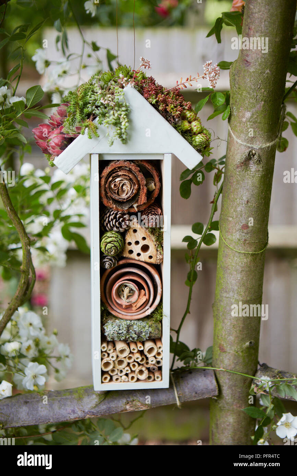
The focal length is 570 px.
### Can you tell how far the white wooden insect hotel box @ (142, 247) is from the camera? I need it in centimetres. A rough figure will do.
Approximately 84 cm.

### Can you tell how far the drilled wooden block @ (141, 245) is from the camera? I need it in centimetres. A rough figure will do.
Approximately 83 cm.

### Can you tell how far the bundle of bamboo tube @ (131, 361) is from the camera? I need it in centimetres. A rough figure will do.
Approximately 84 cm.

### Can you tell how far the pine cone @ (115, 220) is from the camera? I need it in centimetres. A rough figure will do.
Approximately 82 cm.

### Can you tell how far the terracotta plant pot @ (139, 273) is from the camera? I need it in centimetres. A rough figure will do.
Approximately 84 cm.

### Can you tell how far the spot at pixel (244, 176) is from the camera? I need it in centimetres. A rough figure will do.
Approximately 85 cm.

